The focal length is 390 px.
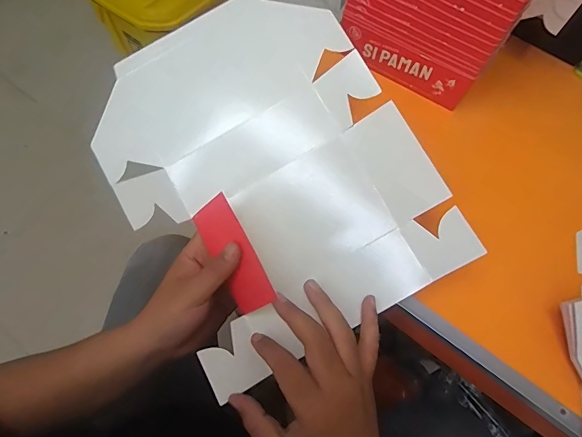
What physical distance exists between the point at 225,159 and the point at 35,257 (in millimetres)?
1430

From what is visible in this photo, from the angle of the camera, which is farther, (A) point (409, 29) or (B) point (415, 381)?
(B) point (415, 381)

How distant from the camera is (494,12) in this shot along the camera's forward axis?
1.265 feet

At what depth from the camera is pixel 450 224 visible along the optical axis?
0.358 m

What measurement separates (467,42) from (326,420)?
400 mm

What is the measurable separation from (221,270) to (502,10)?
36.9cm

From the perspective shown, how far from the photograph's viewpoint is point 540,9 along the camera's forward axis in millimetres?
460

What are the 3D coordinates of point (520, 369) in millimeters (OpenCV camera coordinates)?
(238, 155, 409)

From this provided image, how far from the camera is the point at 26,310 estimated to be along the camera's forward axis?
4.966ft

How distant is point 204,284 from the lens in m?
0.355

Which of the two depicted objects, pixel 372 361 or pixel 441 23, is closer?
pixel 372 361

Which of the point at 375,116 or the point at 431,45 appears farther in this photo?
the point at 431,45

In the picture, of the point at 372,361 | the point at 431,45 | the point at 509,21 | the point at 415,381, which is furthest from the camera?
the point at 415,381

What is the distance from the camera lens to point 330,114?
0.392 meters

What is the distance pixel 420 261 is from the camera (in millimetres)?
365

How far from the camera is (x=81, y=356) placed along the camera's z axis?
1.248 feet

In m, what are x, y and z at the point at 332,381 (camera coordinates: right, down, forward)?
(0.033, 0.129, 0.314)

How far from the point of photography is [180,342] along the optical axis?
1.219ft

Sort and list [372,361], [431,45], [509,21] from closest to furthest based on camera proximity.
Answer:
1. [372,361]
2. [509,21]
3. [431,45]

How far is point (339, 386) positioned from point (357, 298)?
0.280 ft

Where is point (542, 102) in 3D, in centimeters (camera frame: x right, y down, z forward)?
(36.3, -16.8, 56.2)

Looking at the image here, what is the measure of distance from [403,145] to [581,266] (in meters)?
0.243

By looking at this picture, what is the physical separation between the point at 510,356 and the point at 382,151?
258 mm
